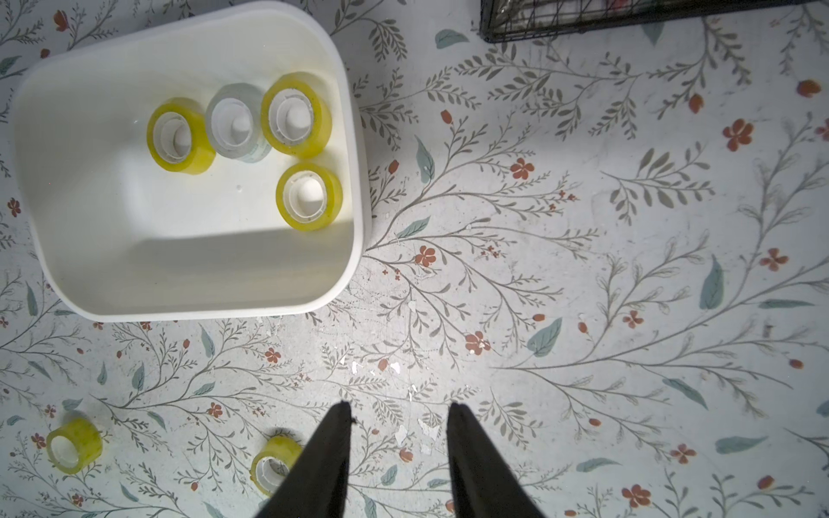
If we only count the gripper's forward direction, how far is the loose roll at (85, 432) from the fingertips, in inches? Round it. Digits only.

5

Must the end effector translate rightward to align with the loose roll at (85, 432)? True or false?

False.

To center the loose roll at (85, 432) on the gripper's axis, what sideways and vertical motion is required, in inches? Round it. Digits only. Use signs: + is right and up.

[-13, -8]

